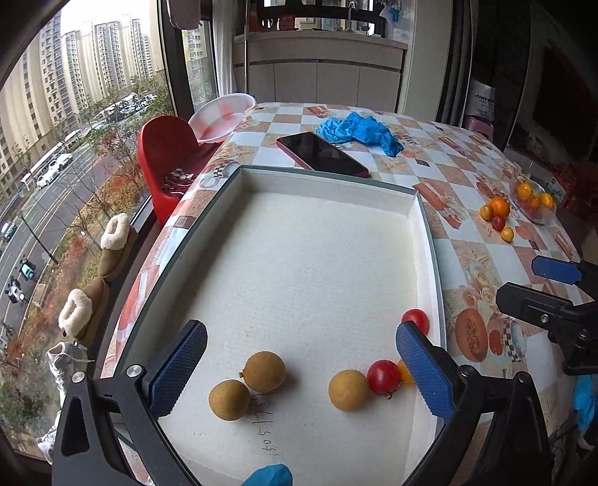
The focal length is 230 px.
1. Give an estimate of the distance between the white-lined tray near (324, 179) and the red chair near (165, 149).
31.0 inches or so.
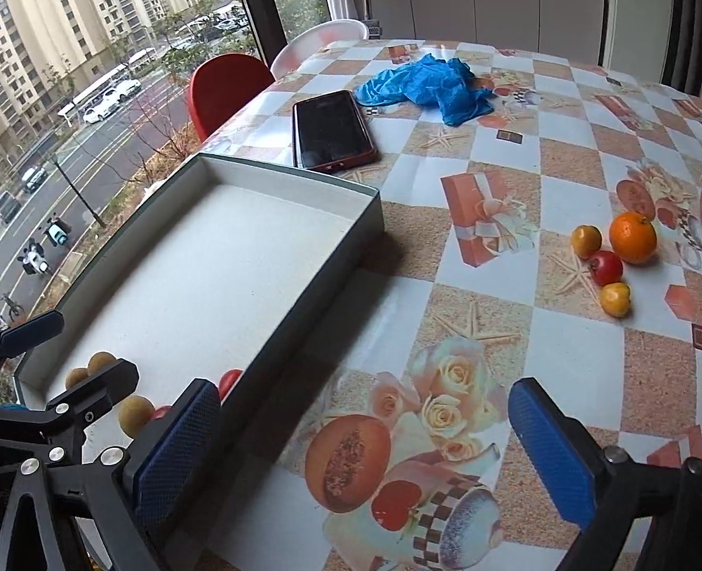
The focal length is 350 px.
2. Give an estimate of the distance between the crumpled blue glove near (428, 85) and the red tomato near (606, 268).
10.6 inches or so.
